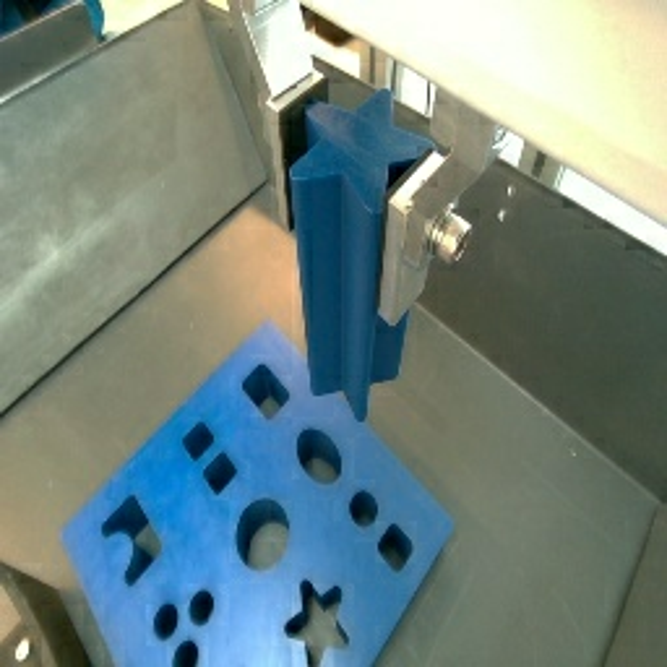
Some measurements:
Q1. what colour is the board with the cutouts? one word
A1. Blue

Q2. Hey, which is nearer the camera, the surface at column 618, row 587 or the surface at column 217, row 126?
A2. surface at column 618, row 587

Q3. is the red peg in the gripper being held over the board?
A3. The peg in the gripper is blue, not red.

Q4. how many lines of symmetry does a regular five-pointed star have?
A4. It has five, one through each point.

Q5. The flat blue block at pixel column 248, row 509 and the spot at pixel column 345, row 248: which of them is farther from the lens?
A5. flat blue block

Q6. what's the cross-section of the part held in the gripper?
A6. Star-shaped

